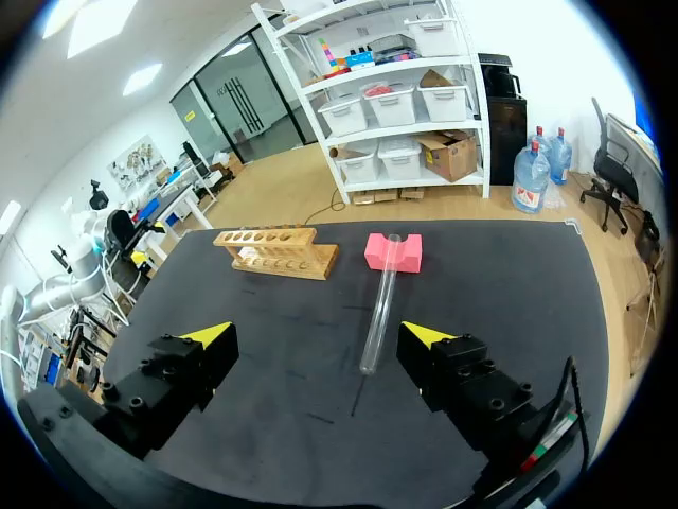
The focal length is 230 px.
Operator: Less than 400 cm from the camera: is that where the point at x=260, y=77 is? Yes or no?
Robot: Yes
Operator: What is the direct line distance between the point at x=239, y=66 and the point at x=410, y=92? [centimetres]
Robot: Roughly 319.8 cm
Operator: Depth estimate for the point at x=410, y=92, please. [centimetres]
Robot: Roughly 100.4 cm
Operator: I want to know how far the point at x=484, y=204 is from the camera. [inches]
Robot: Roughly 49.8 in
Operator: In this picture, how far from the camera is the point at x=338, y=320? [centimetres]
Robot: Roughly 30.6 cm
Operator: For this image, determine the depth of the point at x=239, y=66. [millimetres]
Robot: Roughly 2568 mm
